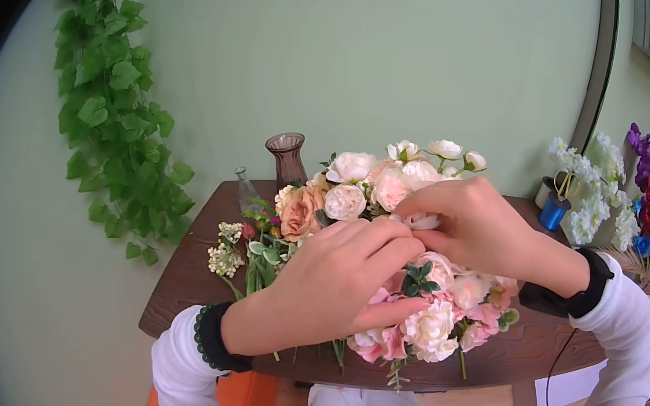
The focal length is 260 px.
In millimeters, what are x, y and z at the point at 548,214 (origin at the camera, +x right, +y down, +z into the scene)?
(677, 13, 585)

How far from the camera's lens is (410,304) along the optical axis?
0.546 feet

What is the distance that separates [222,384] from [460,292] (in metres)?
0.86

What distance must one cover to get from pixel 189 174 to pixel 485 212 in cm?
76.9

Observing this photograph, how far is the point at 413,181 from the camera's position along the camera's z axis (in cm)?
23.7

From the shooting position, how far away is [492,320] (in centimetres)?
20.7

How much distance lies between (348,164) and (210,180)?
2.680 feet

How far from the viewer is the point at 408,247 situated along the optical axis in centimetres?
17.1

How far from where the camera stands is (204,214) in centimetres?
79.0

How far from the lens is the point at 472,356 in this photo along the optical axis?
36.9 cm

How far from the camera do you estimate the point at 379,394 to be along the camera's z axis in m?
0.47

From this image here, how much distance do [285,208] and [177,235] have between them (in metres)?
0.64

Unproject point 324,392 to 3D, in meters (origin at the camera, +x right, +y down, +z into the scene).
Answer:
(-0.015, 0.445, 0.502)

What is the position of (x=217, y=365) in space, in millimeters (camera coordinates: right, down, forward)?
(-102, 139, 186)

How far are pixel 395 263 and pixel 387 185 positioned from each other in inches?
3.65

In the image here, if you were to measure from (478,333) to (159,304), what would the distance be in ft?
2.16

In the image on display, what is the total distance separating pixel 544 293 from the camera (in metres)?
0.16

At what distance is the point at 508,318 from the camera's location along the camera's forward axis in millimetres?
226
